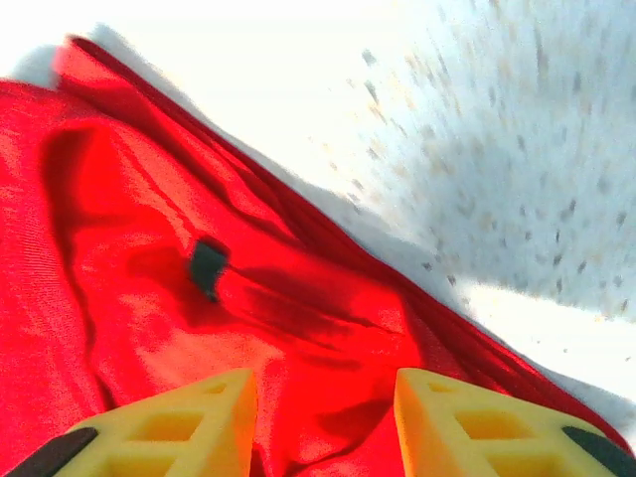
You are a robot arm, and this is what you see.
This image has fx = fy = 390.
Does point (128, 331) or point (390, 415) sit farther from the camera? point (128, 331)
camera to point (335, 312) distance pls ~0.124 meters
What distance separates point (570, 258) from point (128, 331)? ~0.153 meters
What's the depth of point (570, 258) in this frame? ~0.108 meters
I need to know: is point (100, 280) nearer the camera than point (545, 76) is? nope
